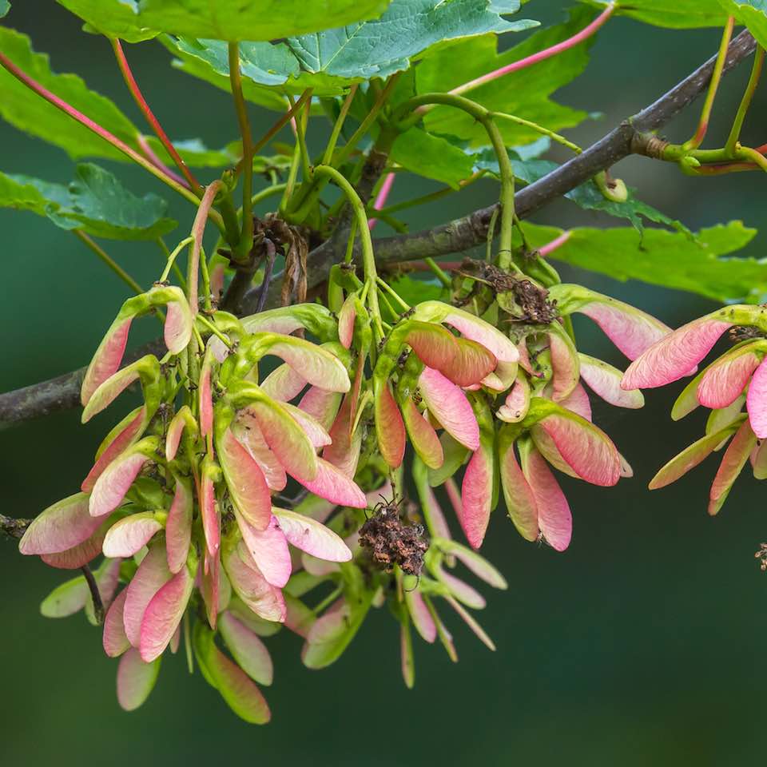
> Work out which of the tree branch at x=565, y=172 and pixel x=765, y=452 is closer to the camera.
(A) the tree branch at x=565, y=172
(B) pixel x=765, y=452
B
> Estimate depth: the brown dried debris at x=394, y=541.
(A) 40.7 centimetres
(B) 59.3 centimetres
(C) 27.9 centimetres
A
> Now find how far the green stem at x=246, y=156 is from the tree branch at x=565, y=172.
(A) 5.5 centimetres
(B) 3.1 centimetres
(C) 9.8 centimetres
C
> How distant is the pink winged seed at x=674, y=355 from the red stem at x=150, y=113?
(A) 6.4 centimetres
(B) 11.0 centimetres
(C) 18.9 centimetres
C
